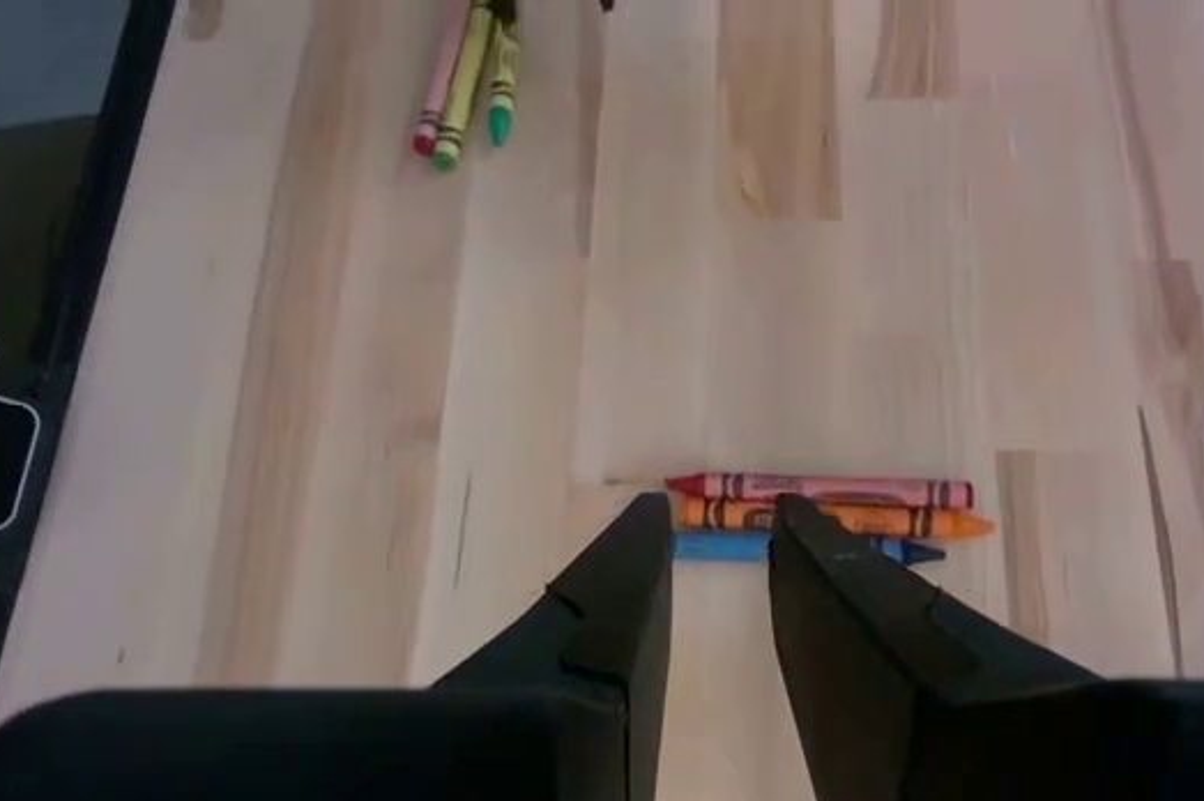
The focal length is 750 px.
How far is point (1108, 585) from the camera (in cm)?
21.4
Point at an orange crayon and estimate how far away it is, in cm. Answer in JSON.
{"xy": [894, 521], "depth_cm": 21.9}
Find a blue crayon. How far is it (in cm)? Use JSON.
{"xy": [742, 548], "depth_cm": 22.2}
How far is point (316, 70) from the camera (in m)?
0.297
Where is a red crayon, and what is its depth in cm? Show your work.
Pixel: (747, 486)
Endpoints: (668, 482), (972, 496)
Size in pixels = √((972 − 668)² + (496 − 482)²) = 304 px
Physical size ≈ 9.0 cm
Depth = focal length × physical size / size in pixels = 750 × 9.0 / 304 = 22.2 cm
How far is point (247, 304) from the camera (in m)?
0.269
